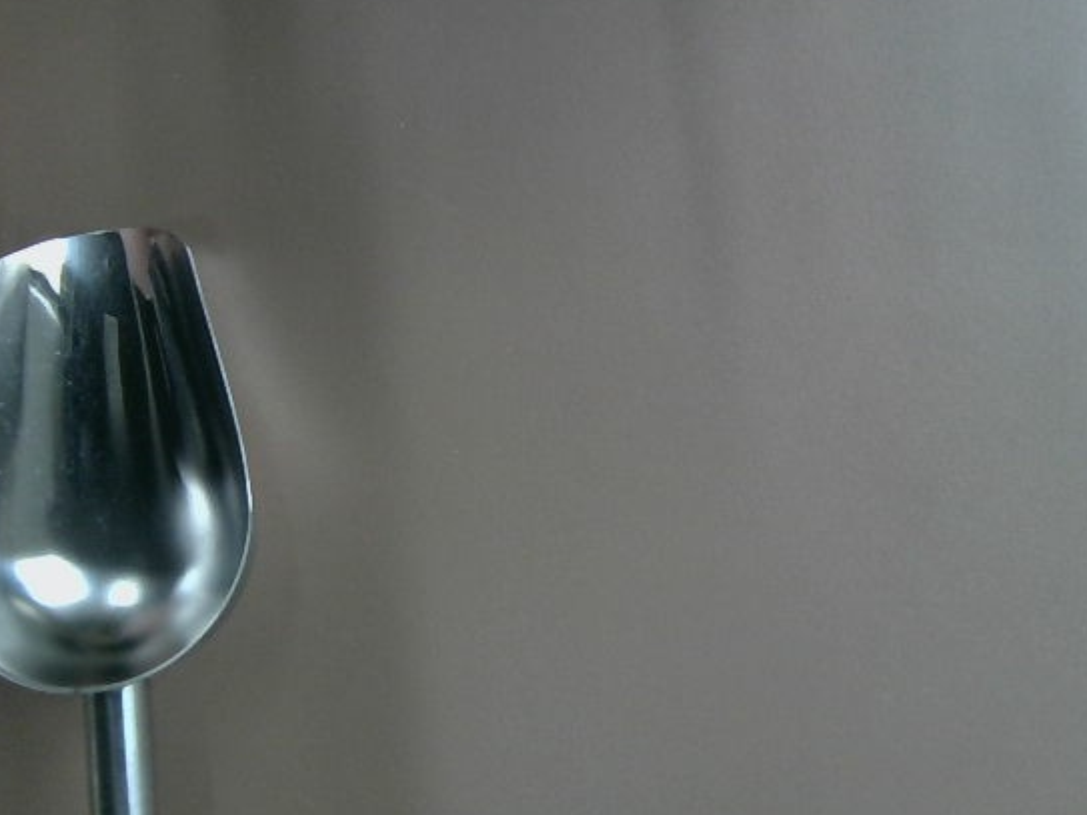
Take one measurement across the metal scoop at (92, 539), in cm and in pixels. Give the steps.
Physical size ≈ 17.1 cm
Edges: (92, 233), (92, 771)
Size in the image = 771 - 233 = 538 px
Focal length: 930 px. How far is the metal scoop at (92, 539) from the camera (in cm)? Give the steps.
Depth = focal length · physical size / size in the image = 930 · 17.1 / 538 = 29.6 cm
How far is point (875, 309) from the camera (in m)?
0.329
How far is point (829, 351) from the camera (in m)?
0.329
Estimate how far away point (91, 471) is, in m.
0.302
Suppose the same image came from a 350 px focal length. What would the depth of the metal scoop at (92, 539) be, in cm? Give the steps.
Depth = focal length · physical size / size in the image = 350 · 17.1 / 538 = 11.1 cm
